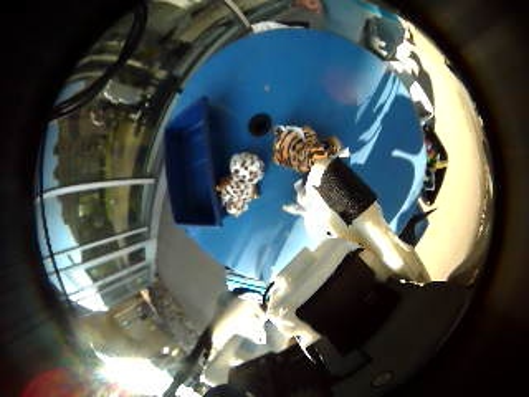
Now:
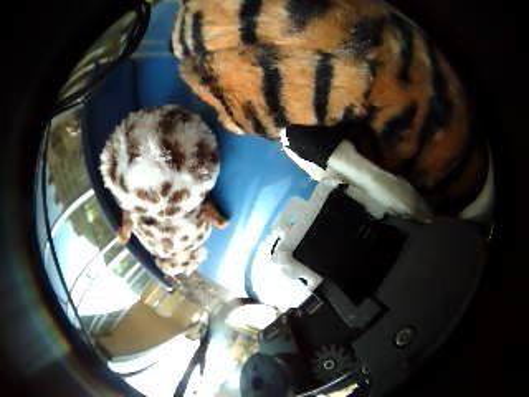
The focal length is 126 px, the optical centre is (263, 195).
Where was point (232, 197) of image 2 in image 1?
[263, 186]
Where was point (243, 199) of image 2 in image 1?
[267, 186]
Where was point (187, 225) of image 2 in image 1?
[250, 188]
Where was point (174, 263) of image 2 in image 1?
[236, 206]
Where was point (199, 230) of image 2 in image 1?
[251, 194]
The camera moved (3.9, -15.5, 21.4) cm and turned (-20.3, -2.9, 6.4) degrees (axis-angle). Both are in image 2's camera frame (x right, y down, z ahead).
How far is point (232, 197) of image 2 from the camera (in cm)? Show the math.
Same point in image 1: (263, 186)
Lens distortion: small
Corrected for the turn = (263, 186) rotated by (20.3, 2.9, -6.4) degrees = (266, 138)
Shift in y = 138 − 197 = -59 px
Pixels from centre = 138 − 195 = -57 px
Depth = (focal length × move down − pixels from centre × move ahead) / shift = (126 × (-15.5) − (-57) × 21.4) / (-59) = (-1953 − (-1219.8)) / (-59) = -733.2 / (-59) = 12.4 cm
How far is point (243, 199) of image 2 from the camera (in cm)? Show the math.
Same point in image 1: (267, 186)
Lens distortion: small
Corrected for the turn = (267, 186) rotated by (20.3, 2.9, -6.4) degrees = (270, 137)
Shift in y = 137 − 199 = -62 px
Pixels from centre = 137 − 195 = -58 px
Depth = (focal length × move down − pixels from centre × move ahead) / shift = (126 × (-15.5) − (-58) × 21.4) / (-62) = (-1953 − (-1241.2)) / (-62) = -711.8 / (-62) = 11.5 cm
